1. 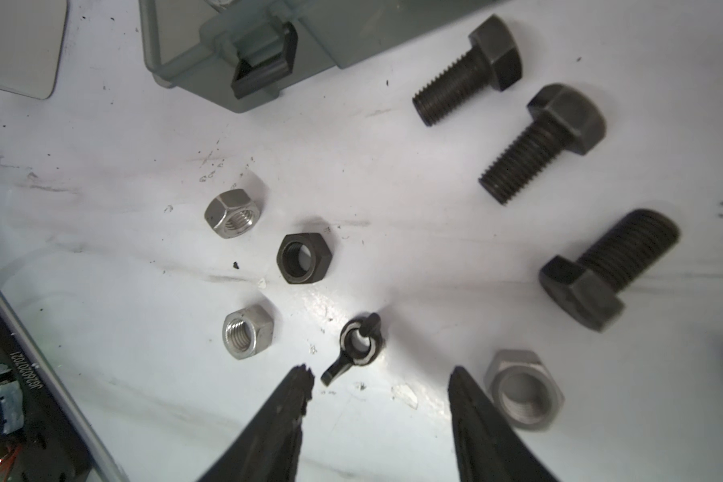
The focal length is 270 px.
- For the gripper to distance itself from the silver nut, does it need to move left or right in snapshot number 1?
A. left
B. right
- A.
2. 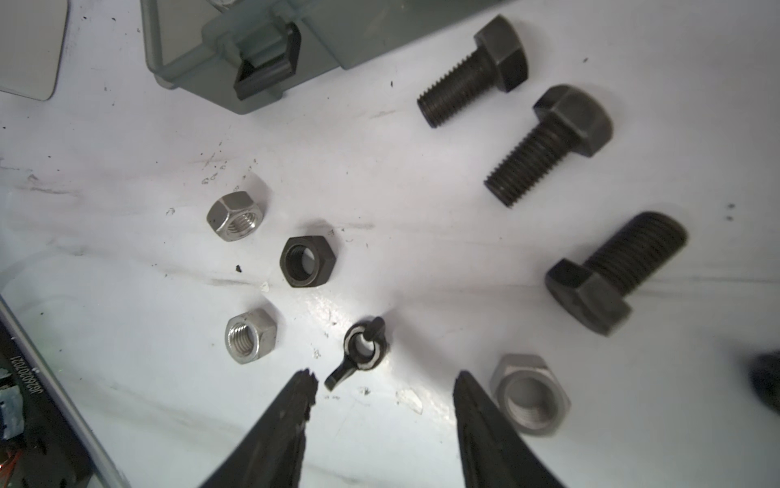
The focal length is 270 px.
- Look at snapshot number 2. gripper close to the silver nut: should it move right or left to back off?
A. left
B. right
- A.
